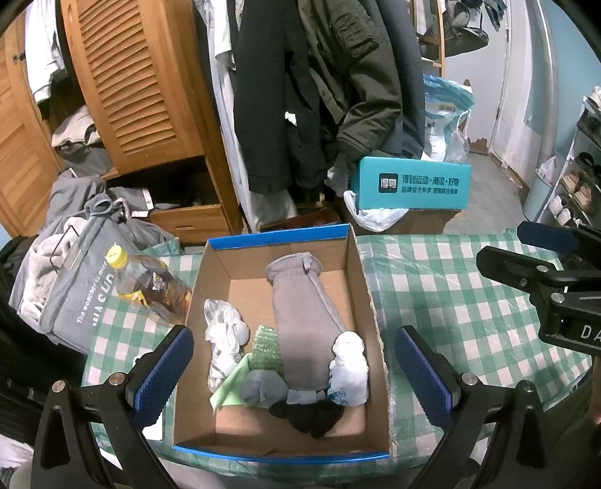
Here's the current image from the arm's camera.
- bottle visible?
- Yes.
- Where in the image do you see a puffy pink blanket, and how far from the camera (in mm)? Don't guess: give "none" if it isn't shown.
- none
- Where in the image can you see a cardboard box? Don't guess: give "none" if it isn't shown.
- (282, 345)
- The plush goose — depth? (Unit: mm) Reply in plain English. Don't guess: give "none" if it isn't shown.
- none
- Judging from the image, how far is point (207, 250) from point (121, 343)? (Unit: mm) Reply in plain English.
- The distance is about 277 mm.
